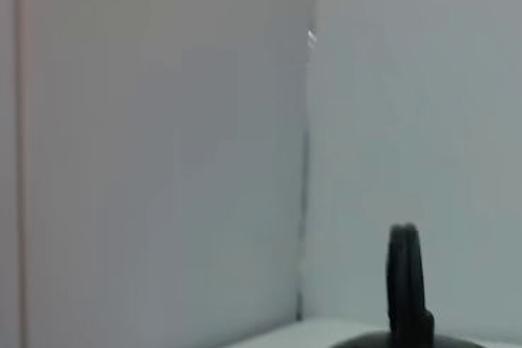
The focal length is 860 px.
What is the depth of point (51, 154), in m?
0.60
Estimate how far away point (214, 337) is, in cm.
80.8
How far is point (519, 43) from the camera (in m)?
0.83
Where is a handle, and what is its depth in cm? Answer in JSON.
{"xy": [410, 320], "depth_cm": 43.1}
